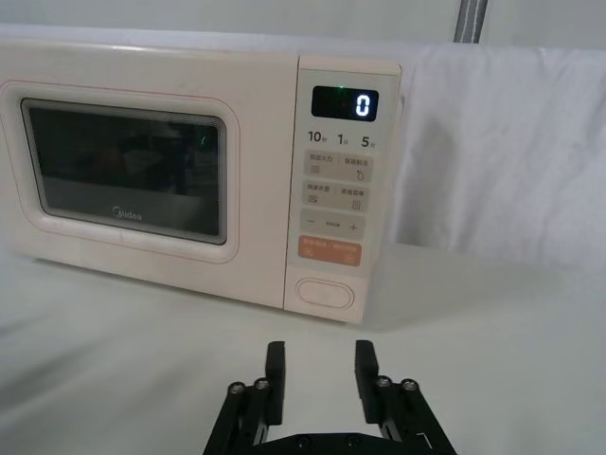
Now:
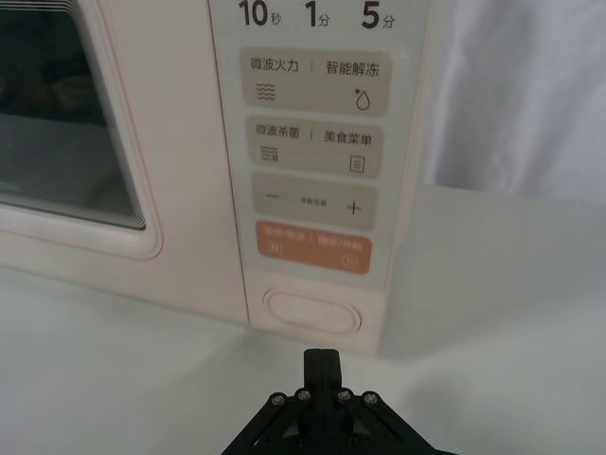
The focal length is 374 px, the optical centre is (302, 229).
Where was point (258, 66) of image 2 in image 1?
[313, 158]
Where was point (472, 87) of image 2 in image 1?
[418, 177]
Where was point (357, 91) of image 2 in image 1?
[358, 171]
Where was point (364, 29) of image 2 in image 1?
[362, 147]
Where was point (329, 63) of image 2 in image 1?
[346, 159]
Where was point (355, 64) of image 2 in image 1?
[358, 160]
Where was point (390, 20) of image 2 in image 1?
[373, 144]
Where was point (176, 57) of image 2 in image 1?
[272, 151]
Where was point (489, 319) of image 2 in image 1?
[429, 314]
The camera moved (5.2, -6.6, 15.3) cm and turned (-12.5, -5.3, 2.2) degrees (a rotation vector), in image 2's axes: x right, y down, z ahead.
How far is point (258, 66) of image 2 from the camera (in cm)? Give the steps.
In image 1: (313, 158)
Lens distortion: small
Corrected for the turn = (313, 158) rotated by (12.5, 5.3, -2.2) degrees = (345, 66)
Parallax in x = 345 - 258 = 87 px
Pixels from centre = 345 - 302 = 43 px
Depth = (focal length * move right - pixels from centre * move ahead) / parallax = (374 * 5.2 - 43 * 15.3) / 87 = (1944.8 - 657.9) / 87 = 1286.9 / 87 = 14.8 cm
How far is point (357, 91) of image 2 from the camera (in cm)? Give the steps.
In image 1: (358, 171)
Lens distortion: small
Corrected for the turn = (358, 171) rotated by (12.5, 5.3, -2.2) degrees = (395, 78)
Parallax in x = 395 - 357 = 38 px
Pixels from centre = 395 - 302 = 93 px
Depth = (focal length * move right - pixels from centre * move ahead) / parallax = (374 * 5.2 - 93 * 15.3) / 38 = (1944.8 - 1422.9) / 38 = 521.9 / 38 = 13.7 cm
